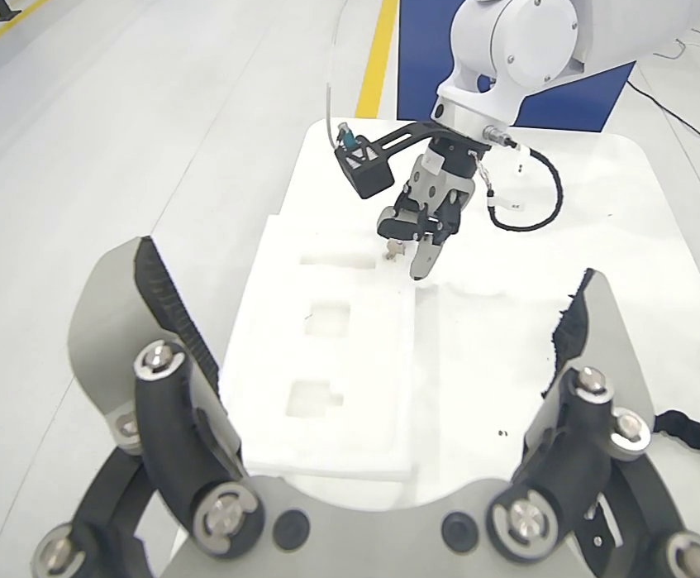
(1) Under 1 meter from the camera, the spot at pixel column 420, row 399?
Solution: Yes.
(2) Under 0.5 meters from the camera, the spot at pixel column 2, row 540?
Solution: No.
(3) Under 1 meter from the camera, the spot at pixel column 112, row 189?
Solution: No.
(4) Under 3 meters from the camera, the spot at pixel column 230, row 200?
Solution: Yes.
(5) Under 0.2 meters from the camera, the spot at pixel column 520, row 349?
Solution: No.
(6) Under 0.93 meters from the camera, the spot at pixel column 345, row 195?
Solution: Yes.
